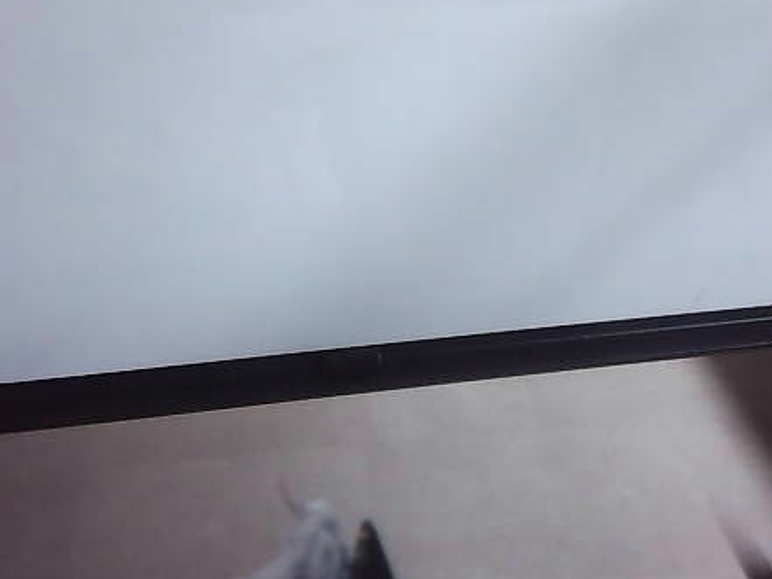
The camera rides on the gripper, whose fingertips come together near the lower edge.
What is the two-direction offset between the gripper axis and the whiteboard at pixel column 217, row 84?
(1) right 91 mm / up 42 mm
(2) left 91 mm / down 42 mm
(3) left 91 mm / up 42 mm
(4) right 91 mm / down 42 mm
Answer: 2
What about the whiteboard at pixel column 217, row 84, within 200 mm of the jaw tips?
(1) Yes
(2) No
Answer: 2
